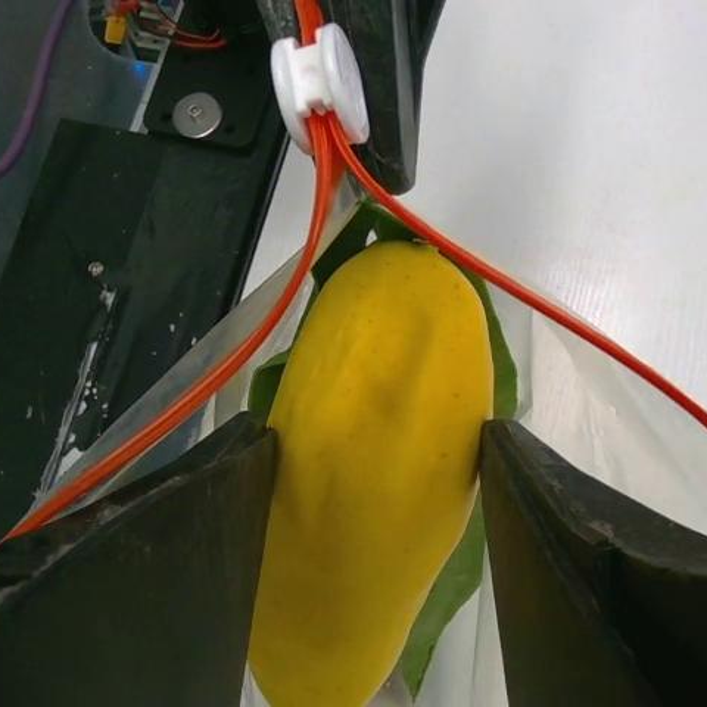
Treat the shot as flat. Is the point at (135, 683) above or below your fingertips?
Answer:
The point at (135, 683) appears below the fingertips in the shot.
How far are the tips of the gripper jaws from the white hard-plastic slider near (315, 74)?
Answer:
Something like 0.081 m.
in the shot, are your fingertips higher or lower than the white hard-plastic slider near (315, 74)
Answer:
In the shot, the fingertips appear lower than the white hard-plastic slider near (315, 74).
